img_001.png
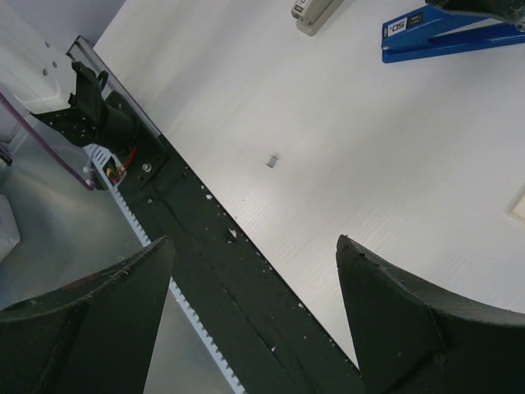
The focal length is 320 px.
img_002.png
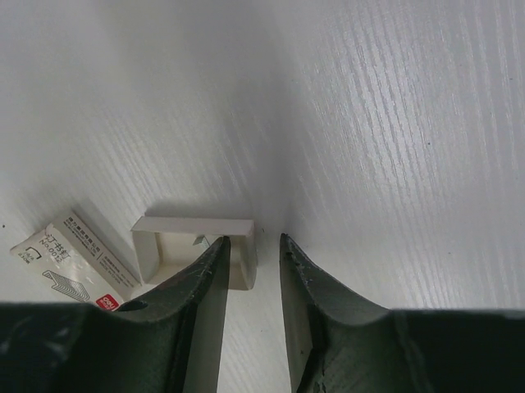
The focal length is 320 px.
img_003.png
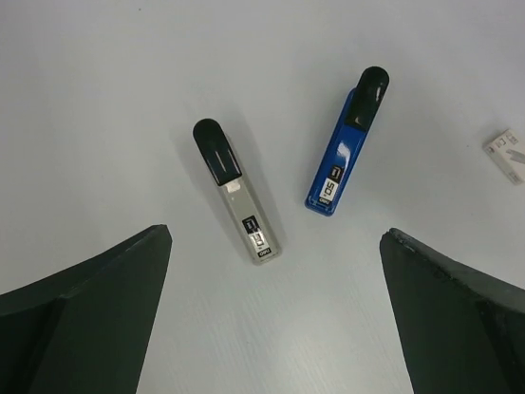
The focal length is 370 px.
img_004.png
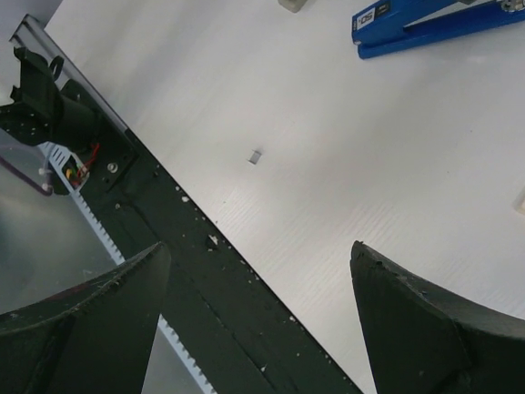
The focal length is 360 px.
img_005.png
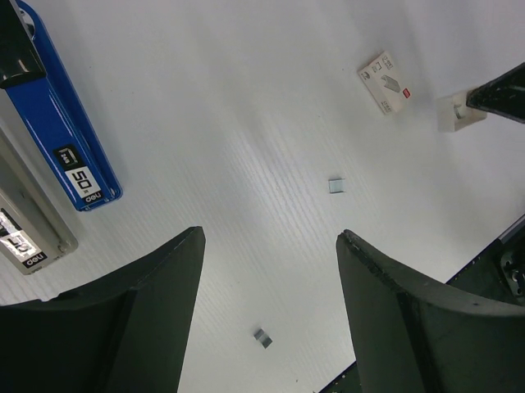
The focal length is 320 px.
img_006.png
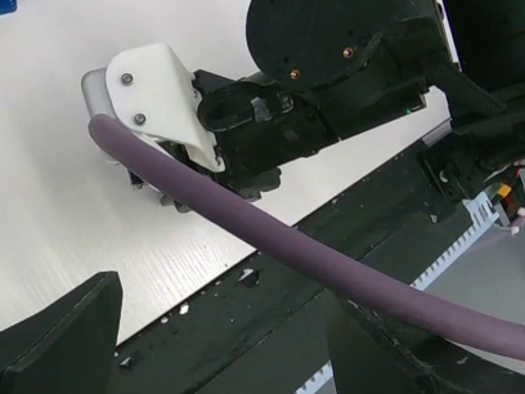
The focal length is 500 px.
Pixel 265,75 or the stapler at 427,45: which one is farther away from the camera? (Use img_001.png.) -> Pixel 265,75, by depth.
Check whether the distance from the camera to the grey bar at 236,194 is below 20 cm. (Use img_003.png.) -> no
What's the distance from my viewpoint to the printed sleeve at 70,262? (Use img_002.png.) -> Approximately 14.6 cm.
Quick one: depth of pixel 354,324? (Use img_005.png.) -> About 11.9 cm.
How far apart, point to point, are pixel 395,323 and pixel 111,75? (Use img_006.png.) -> Estimated: 17.3 cm.
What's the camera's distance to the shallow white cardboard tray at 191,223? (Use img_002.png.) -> The depth is 14.7 cm.
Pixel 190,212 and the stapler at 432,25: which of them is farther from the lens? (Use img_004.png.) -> Pixel 190,212, by depth.
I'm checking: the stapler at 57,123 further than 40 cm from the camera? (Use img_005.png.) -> no
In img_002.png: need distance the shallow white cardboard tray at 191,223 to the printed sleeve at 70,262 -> I get 5.9 cm.
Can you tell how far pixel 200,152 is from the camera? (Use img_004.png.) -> 42.7 cm from the camera.
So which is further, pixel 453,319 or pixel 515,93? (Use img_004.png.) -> The farther one is pixel 515,93.
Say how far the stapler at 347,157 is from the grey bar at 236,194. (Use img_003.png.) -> It comes to 11.1 cm.
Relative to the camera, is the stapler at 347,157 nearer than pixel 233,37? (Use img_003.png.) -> yes
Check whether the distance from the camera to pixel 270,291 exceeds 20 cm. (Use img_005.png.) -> yes
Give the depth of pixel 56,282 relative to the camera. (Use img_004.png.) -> 49.0 cm or so.
